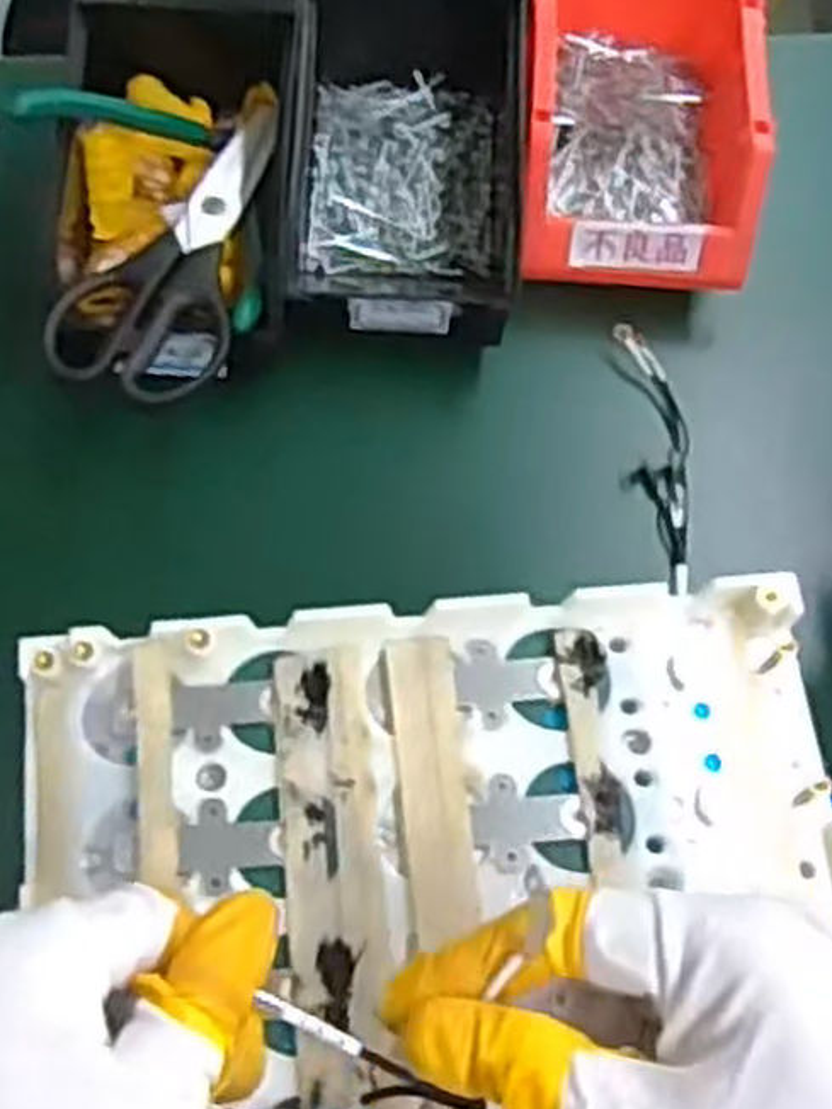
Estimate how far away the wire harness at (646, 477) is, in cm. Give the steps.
Edges: (649, 346), (670, 594)
Actual size ~ 11.4 cm
Size in the image = sqrt((670 - 649)**2 + (594 - 346)**2) = 249 px
Focal length ~ 1280 px
Depth = focal length * actual size / size in the image = 1280 * 11.4 / 249 = 58.6 cm
